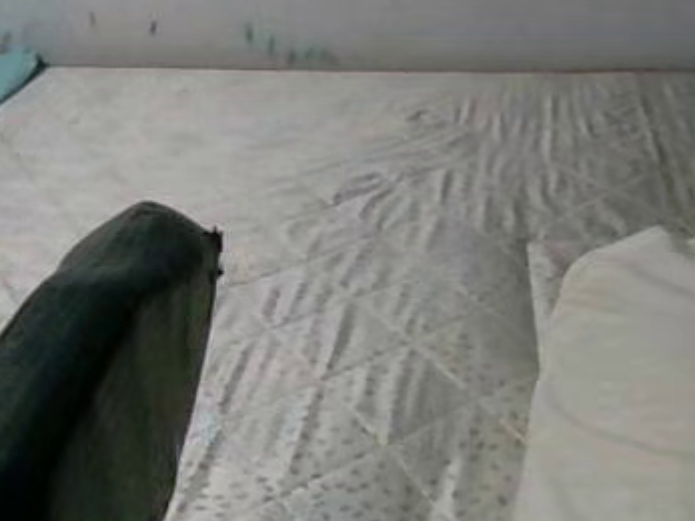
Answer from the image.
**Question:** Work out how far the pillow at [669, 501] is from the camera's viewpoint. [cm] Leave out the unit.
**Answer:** 38.6

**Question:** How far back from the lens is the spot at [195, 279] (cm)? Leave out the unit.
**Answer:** 9.4

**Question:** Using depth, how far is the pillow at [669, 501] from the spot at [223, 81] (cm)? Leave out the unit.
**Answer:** 107.9

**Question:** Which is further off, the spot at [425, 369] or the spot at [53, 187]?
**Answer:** spot at [53, 187]

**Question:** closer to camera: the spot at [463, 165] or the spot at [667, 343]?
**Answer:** spot at [667, 343]

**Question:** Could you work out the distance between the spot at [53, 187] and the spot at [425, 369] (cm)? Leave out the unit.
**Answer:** 58.7

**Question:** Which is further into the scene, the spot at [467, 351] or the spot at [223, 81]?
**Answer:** spot at [223, 81]

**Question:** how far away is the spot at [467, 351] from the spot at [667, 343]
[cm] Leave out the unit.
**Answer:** 24.6

